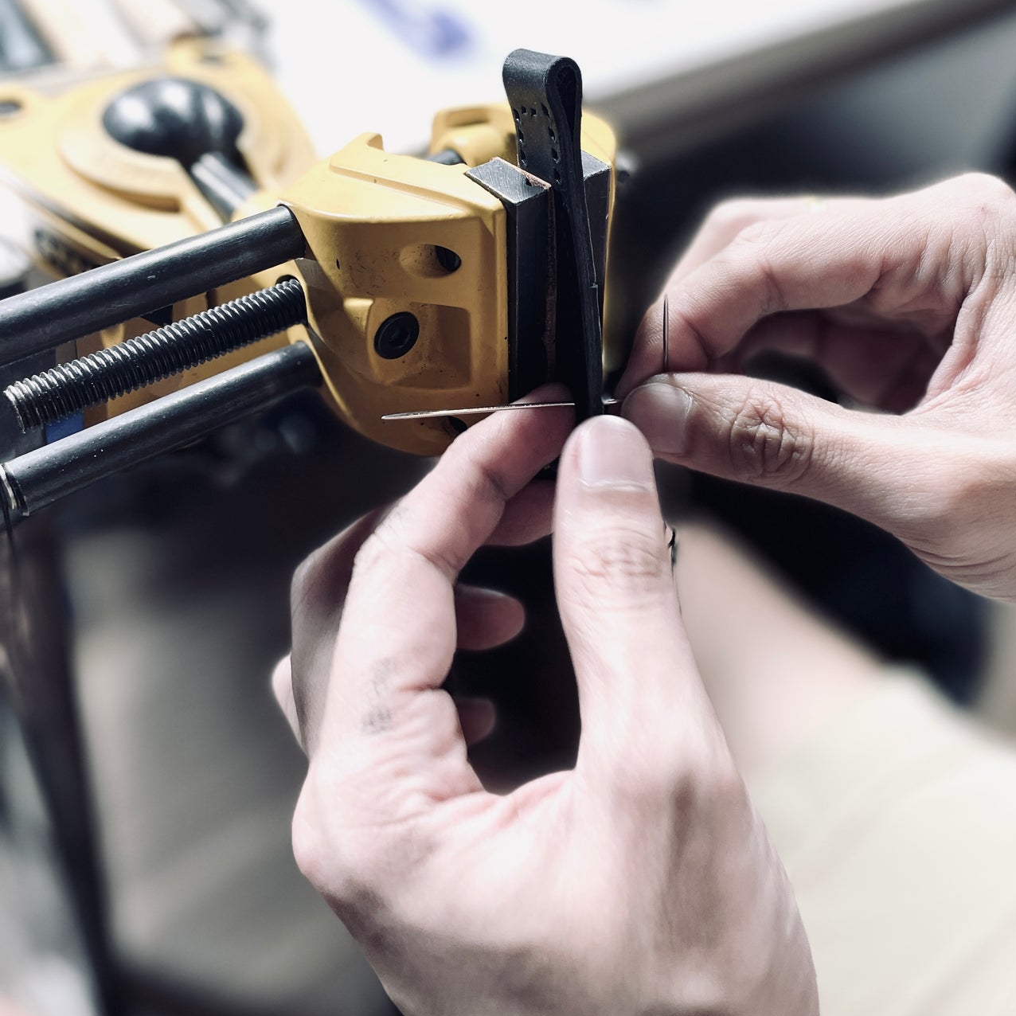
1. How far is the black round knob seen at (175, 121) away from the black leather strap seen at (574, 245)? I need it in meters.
0.111
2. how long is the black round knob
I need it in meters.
0.032
